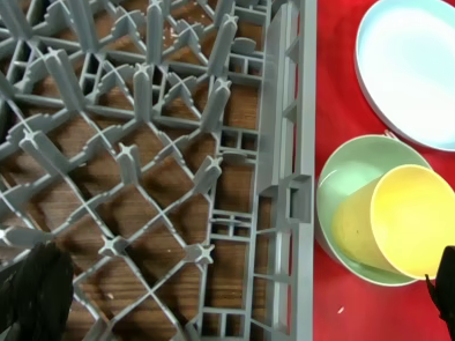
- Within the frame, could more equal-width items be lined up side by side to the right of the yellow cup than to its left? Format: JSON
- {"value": "no"}
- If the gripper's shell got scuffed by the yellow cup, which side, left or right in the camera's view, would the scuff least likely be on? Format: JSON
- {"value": "left"}
